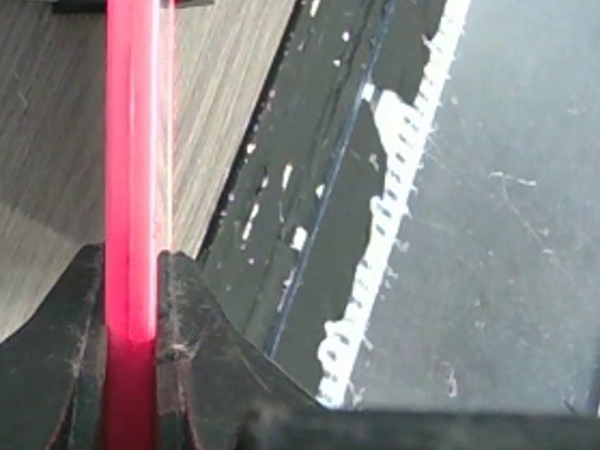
<question>Estimate depth: the point at (132, 222).</question>
<answer>102 mm</answer>
<question>farther from camera: the point at (295, 130) or the point at (437, 16)?</question>
<answer>The point at (437, 16)</answer>
<question>What's the camera depth reading for the point at (76, 136)?</question>
<answer>384 mm</answer>
